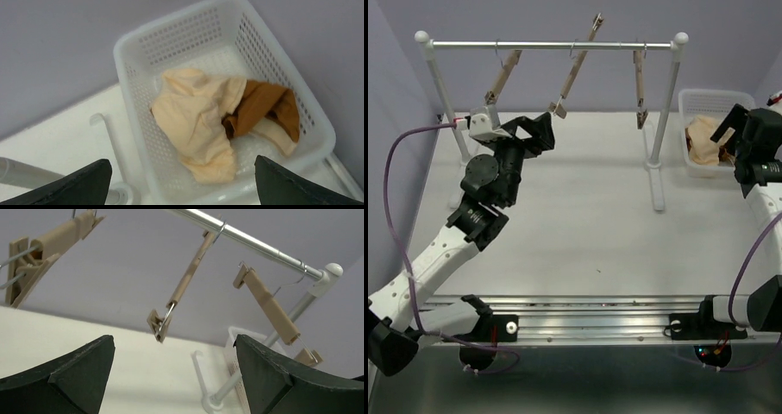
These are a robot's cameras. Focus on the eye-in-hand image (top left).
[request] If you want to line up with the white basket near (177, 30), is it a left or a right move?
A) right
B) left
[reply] B)
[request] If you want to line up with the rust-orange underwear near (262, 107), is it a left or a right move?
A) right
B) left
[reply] A)
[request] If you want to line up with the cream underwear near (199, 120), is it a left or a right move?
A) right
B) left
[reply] A)
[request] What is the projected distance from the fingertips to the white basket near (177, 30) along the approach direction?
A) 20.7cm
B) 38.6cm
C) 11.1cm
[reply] B)
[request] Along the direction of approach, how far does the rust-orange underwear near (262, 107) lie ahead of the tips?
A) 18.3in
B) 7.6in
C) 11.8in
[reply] B)
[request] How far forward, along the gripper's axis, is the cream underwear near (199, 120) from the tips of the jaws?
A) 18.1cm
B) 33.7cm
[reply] A)
